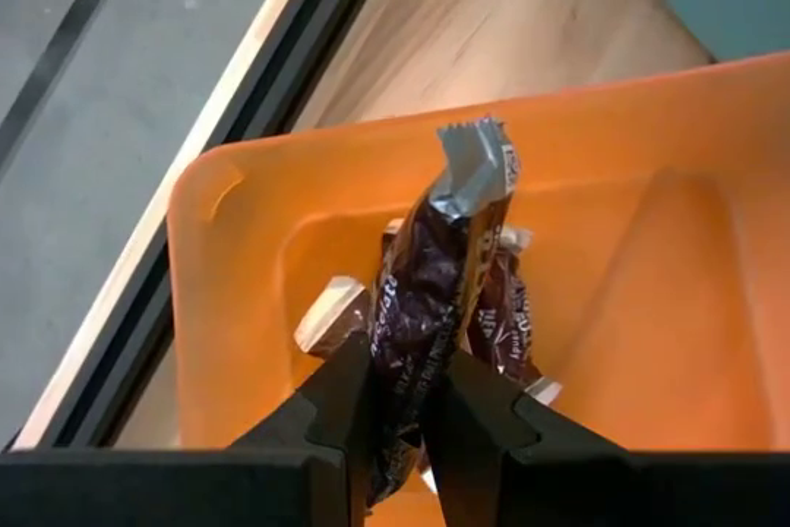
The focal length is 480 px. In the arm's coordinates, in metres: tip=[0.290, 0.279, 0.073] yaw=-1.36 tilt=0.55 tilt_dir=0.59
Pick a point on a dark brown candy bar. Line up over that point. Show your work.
Dark brown candy bar: at (429, 286)
Spot straight below the gripper: (396, 350)
Error right in the image ~ 0.011 m
Error up in the image ~ 0.011 m
Image right, in the arm's axes = (cos(yaw), sin(yaw)) = (cos(-1.36), sin(-1.36)) = (0.209, -0.978)
Image up, in the arm's axes = (-sin(yaw), cos(yaw)) = (0.978, 0.209)
Move = error right * image right + error up * image up = 0.011 * (0.209, -0.978) + 0.011 * (0.978, 0.209) = (0.013, -0.008) m
Goal = tip + move = (0.290, 0.279) + (0.013, -0.008) = (0.303, 0.271) m
Length of the move = sqrt(0.013**2 + (-0.008)**2) = 0.015 m
Already lined up (within 0.02 m)? 0.015 < 0.02, so yes
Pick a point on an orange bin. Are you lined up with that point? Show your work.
Orange bin: at (247, 220)
Spot straight below the gripper: (396, 350)
Error right in the image ~ -0.058 m
Error up in the image ~ 0.045 m
Image right, in the arm's axes = (cos(yaw), sin(yaw)) = (cos(-1.36), sin(-1.36)) = (0.209, -0.978)
Image up, in the arm's axes = (-sin(yaw), cos(yaw)) = (0.978, 0.209)
Move = error right * image right + error up * image up = -0.058 * (0.209, -0.978) + 0.045 * (0.978, 0.209) = (0.032, 0.066) m
Goal = tip + move = (0.290, 0.279) + (0.032, 0.066) = (0.322, 0.345) m
Length of the move = sqrt(0.032**2 + 0.066**2) = 0.073 m
Lined up (within 0.02 m)? 0.073 >= 0.02, so no
